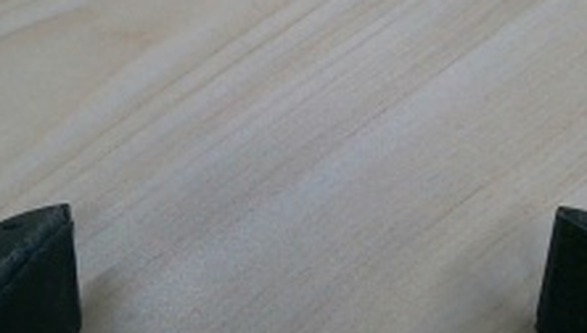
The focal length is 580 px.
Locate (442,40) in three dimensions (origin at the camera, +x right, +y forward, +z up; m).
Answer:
(0.044, 0.177, 0.037)

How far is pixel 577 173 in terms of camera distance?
157 mm

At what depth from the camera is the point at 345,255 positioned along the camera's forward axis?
0.468ft

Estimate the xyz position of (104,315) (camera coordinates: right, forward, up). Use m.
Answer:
(-0.045, 0.133, -0.036)

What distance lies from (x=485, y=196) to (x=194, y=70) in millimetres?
88

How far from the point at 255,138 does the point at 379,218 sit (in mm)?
40

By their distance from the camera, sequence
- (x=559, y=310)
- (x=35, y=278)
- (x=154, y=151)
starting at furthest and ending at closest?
(x=154, y=151), (x=559, y=310), (x=35, y=278)

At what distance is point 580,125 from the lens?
0.538 ft

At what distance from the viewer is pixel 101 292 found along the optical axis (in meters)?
0.135

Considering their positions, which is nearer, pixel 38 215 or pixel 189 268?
pixel 38 215

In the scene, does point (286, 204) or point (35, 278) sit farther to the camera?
point (286, 204)

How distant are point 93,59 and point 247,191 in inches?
2.49

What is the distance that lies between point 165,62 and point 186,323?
0.255 ft

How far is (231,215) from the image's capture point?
146 mm

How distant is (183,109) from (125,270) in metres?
0.049

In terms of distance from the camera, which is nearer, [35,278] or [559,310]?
[35,278]

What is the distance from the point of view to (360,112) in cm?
16.3

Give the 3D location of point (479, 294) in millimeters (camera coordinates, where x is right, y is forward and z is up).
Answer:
(45, 140, -31)

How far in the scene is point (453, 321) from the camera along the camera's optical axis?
0.447ft

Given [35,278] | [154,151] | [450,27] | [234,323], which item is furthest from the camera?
[450,27]

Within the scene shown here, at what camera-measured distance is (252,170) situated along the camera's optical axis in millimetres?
153

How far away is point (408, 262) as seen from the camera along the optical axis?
14.3 cm

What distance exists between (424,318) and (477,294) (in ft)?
0.048
